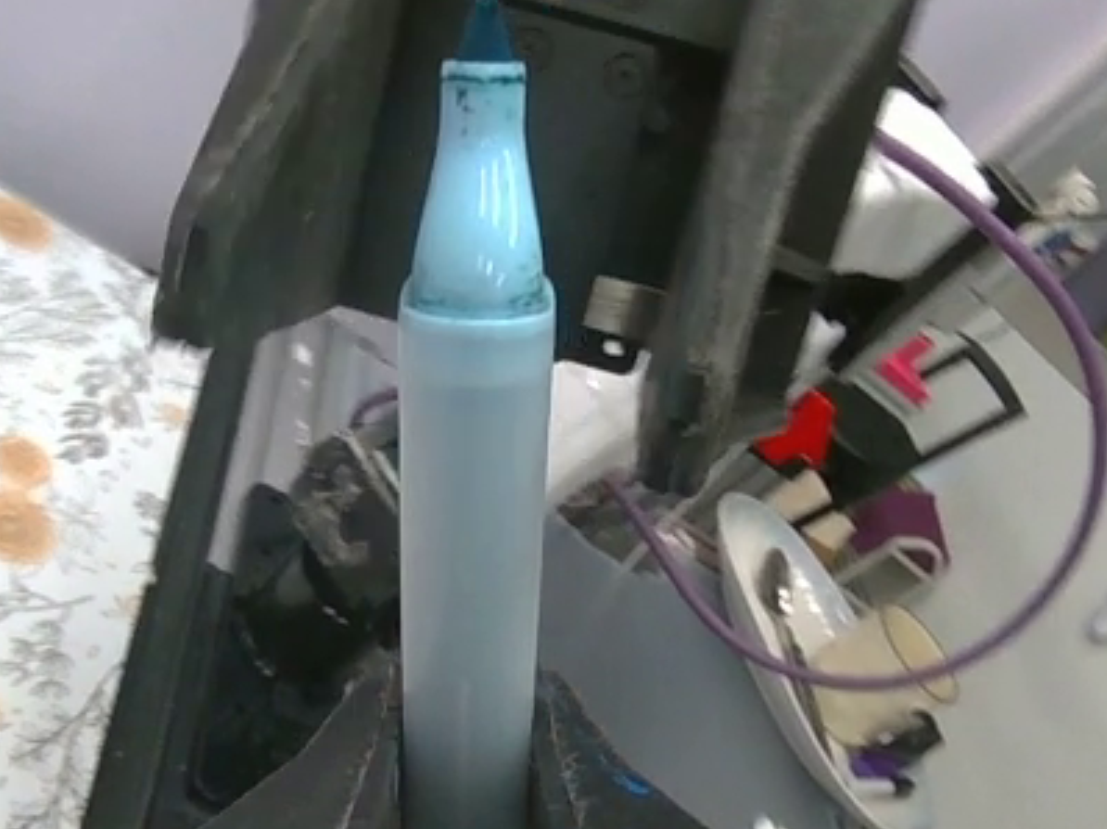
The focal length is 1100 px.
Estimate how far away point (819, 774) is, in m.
0.787
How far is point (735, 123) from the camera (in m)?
0.116
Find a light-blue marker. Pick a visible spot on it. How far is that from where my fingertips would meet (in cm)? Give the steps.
Where the fingertips would meet: at (466, 690), depth ≈ 14.9 cm
Light-blue marker: at (477, 304), depth ≈ 9.4 cm
Forward = object depth − fingertip depth = 9.4 − 14.9 = -5.5 cm
Right of the fingertips ≈ 0.1 cm
Down from the fingertips ≈ -4.0 cm
Total distance = √(forward² + right² + down²) = √((-5.5)² + 0.1² + (-4.0)²) = 6.8 cm
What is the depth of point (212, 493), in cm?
57.2
